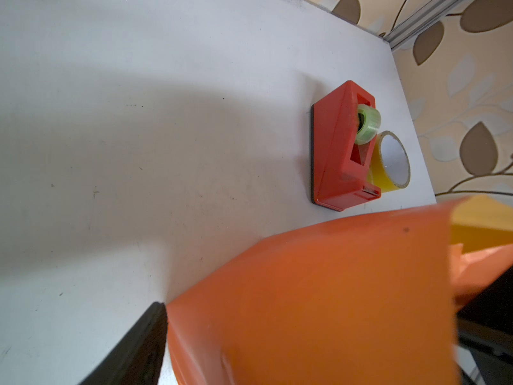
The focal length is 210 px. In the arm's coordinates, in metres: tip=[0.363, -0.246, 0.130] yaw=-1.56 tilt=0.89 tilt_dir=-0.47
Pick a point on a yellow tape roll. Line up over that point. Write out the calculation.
Yellow tape roll: at (390, 166)
Where the gripper would land: (167, 290)
Error right in the image: about 0.312 m
Error up in the image: about 0.154 m
Image right, in the arm's axes = (cos(yaw), sin(yaw)) = (cos(-1.56), sin(-1.56)) = (0.011, -1.000)
Image up, in the arm's axes = (-sin(yaw), cos(yaw)) = (1.000, 0.011)
Move = error right * image right + error up * image up = 0.312 * (0.011, -1.000) + 0.154 * (1.000, 0.011) = (0.157, -0.310) m
New position = tip + move = (0.363, -0.246) + (0.157, -0.310) = (0.520, -0.556) m
Distance to move = sqrt(0.157^2 + (-0.310)^2) = 0.347 m
Lined up to begin with (within 0.02 m)? 0.347 >= 0.02, so no
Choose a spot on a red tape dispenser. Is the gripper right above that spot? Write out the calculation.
Red tape dispenser: at (345, 116)
Where the gripper would land: (167, 290)
Error right in the image: about 0.195 m
Error up in the image: about 0.190 m
Image right, in the arm's axes = (cos(yaw), sin(yaw)) = (cos(-1.56), sin(-1.56)) = (0.011, -1.000)
Image up, in the arm's axes = (-sin(yaw), cos(yaw)) = (1.000, 0.011)
Move = error right * image right + error up * image up = 0.195 * (0.011, -1.000) + 0.190 * (1.000, 0.011) = (0.192, -0.193) m
New position = tip + move = (0.363, -0.246) + (0.192, -0.193) = (0.555, -0.439) m
Distance to move = sqrt(0.192^2 + (-0.193)^2) = 0.272 m
Lined up (within 0.02 m)? 0.272 >= 0.02, so no
